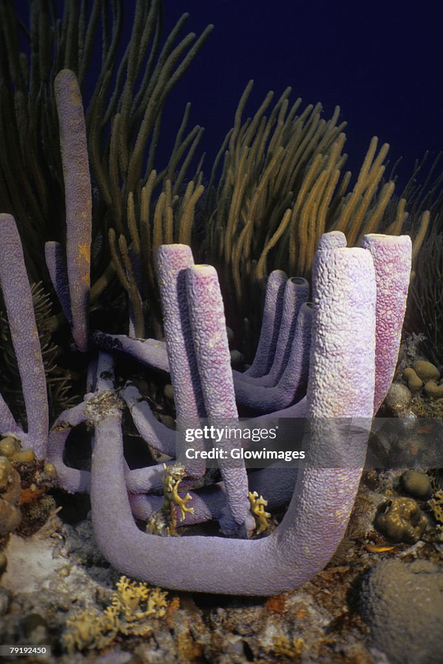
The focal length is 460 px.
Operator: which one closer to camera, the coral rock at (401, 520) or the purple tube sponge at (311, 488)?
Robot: purple tube sponge
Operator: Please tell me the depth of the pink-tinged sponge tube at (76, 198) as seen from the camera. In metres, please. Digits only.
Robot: 0.72
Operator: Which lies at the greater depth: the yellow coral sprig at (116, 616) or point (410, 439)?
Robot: point (410, 439)
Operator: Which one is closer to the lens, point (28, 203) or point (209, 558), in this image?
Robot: point (209, 558)
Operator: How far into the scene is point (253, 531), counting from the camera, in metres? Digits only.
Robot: 0.60
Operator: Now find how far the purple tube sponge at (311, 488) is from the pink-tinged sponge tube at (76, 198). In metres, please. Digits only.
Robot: 0.54
